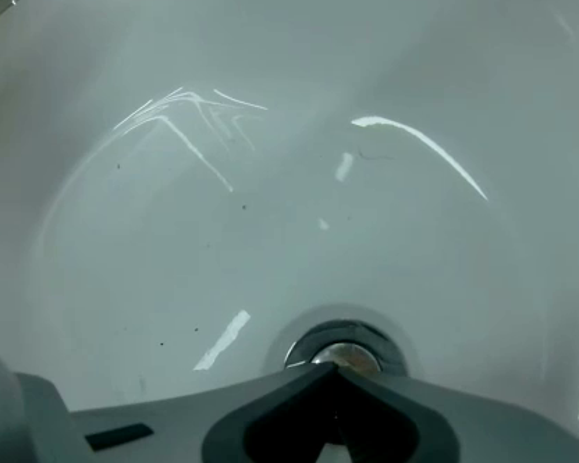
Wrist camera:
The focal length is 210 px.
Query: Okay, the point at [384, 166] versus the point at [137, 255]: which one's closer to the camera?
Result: the point at [384, 166]
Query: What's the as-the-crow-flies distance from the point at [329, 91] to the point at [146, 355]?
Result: about 269 millimeters
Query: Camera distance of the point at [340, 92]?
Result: about 171 millimeters
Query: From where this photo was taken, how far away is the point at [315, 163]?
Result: about 159 millimeters
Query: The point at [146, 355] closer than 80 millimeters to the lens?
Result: nope
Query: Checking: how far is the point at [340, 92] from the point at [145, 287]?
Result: about 232 millimeters
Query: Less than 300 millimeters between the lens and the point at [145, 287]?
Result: yep
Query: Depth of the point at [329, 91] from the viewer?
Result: about 176 millimeters
